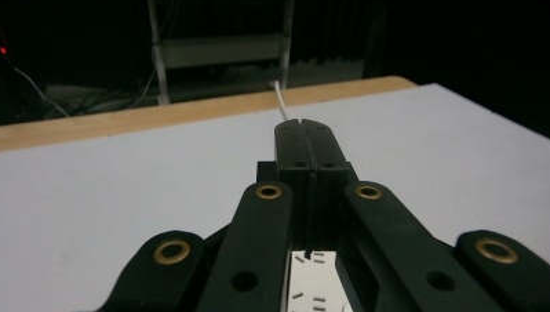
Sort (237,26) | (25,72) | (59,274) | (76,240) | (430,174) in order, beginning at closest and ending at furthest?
1. (59,274)
2. (76,240)
3. (430,174)
4. (25,72)
5. (237,26)

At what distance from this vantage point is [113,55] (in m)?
1.666

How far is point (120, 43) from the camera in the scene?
1.645 meters

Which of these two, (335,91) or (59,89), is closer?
(335,91)

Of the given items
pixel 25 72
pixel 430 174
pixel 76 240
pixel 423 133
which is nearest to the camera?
pixel 76 240

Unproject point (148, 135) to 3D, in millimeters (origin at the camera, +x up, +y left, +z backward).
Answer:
(27, 172, -409)

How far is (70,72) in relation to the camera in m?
1.637

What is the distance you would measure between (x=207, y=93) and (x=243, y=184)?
1835 mm

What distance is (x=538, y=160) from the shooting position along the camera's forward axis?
418 mm

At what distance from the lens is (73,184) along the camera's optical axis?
321 mm

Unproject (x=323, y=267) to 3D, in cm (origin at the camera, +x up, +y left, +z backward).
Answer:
(-8.2, -3.6, -22.1)

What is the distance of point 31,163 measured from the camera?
345 millimetres

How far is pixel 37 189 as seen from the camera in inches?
12.24

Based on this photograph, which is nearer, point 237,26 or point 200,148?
point 200,148

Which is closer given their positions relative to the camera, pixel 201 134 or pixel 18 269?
pixel 18 269

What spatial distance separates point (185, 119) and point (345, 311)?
36.8 cm

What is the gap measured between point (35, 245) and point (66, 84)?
5.764ft

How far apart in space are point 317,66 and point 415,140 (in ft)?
7.512

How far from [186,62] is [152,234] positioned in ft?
5.766

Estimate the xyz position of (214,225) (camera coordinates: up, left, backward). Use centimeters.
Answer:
(-6.7, 5.8, -28.6)

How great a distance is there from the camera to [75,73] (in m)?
1.648

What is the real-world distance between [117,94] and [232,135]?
5.443 feet

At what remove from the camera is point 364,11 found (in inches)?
94.70
